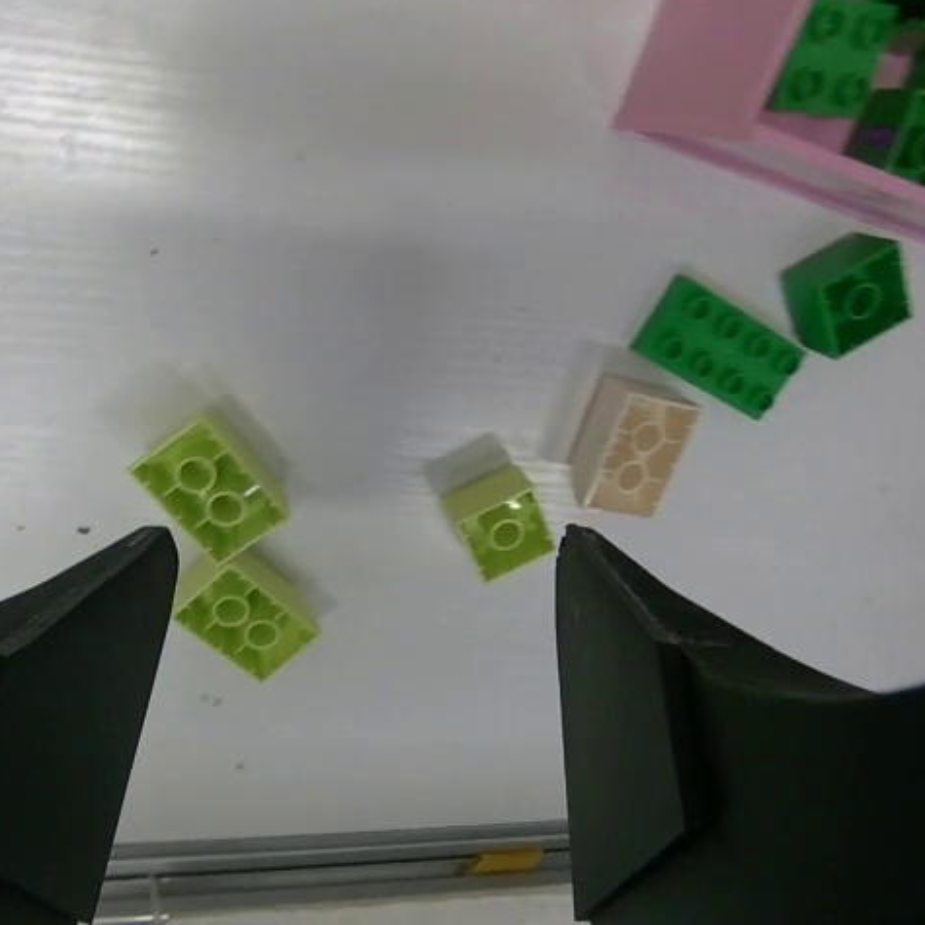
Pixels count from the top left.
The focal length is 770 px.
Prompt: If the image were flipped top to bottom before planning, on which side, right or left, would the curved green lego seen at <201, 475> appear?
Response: Left

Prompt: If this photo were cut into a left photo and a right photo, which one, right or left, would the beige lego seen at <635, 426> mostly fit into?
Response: Right

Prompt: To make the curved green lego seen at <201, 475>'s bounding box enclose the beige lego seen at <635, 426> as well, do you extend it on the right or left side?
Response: Right

